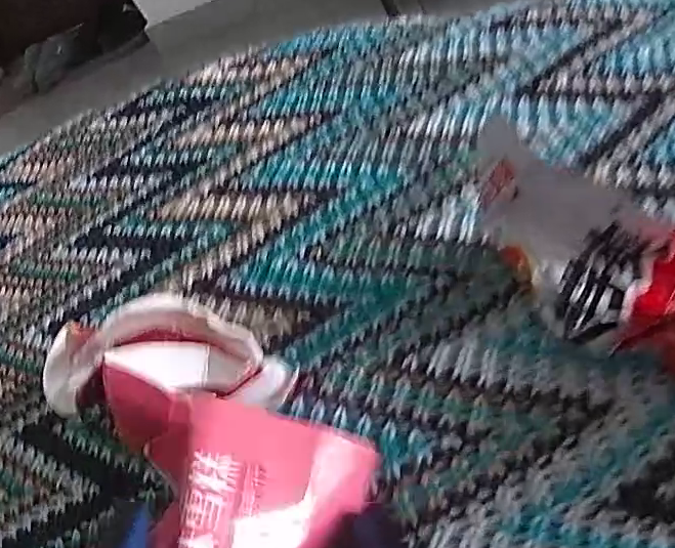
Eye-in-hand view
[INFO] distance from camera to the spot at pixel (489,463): 12.5 centimetres
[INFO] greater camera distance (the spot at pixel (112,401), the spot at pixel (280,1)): The spot at pixel (280,1)
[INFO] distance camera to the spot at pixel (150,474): 15.2 centimetres
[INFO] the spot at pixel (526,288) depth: 14.8 centimetres
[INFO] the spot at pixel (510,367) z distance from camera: 13.6 centimetres
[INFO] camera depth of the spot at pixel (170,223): 21.3 centimetres
